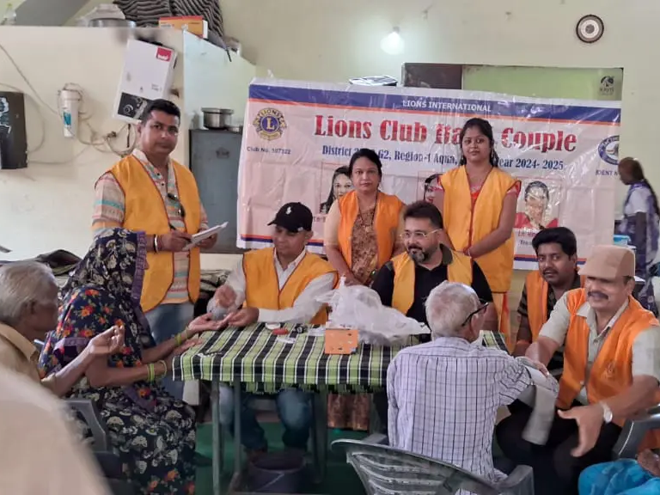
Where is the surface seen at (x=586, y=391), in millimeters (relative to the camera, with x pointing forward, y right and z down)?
(2705, 957, 537)

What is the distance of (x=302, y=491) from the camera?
310 cm

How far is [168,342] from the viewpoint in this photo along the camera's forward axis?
9.66ft

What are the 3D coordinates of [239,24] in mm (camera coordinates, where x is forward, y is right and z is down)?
(7103, -859, -2125)

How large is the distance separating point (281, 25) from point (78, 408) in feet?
17.6

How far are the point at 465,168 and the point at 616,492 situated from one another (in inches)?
77.7

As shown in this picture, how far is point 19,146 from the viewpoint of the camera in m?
4.99

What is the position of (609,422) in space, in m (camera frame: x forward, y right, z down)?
(2.50, 0.97, 0.60)

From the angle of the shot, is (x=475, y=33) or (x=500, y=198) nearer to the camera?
(x=500, y=198)

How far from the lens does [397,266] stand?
130 inches

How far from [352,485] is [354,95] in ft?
7.41

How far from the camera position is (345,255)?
3.77m

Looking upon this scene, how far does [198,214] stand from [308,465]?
1281mm

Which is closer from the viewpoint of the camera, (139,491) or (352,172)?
(139,491)

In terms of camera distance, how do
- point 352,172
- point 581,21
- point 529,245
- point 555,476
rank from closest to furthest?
point 555,476
point 352,172
point 529,245
point 581,21

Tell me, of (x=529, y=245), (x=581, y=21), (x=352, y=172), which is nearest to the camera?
(x=352, y=172)

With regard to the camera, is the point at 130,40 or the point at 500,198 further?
the point at 130,40

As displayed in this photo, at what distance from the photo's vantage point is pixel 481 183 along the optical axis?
383 centimetres

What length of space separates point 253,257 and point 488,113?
183 cm

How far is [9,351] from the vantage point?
2148 millimetres

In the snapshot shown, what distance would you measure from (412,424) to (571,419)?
2.45ft

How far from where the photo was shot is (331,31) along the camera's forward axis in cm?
709

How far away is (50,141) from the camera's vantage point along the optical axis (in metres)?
5.07
